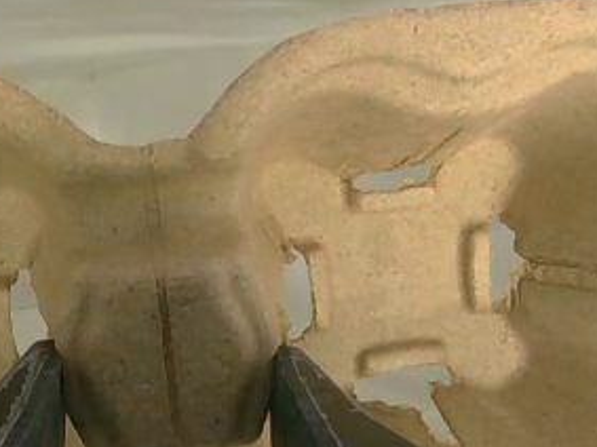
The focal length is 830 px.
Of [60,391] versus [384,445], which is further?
[60,391]

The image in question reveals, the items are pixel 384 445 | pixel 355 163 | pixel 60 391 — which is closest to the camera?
pixel 384 445

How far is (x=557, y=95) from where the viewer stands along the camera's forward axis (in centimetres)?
15.4

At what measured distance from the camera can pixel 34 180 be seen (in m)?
0.14

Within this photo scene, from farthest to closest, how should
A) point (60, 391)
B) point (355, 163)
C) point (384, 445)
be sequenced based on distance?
point (355, 163)
point (60, 391)
point (384, 445)

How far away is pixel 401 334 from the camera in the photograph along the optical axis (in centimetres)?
18.6

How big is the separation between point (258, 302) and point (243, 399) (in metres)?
0.02

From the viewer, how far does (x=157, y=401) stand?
0.13 m

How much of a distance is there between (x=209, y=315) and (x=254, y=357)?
1.1 centimetres

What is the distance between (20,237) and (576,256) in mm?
111

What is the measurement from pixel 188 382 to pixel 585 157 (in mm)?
89

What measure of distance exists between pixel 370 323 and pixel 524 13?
0.07 meters

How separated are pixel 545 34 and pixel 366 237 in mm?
58

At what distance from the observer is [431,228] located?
0.18m

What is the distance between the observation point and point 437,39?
0.449 feet

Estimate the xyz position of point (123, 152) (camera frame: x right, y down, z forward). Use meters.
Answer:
(-0.028, -0.011, 0.129)

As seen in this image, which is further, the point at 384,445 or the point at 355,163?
the point at 355,163

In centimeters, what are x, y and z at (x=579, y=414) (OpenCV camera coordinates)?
(5.6, 3.9, 17.6)

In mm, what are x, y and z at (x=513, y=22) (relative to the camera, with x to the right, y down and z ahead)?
(34, -32, 139)

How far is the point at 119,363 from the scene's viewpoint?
130 mm

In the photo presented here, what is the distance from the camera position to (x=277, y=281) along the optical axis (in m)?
0.16

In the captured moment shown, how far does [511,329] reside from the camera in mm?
191
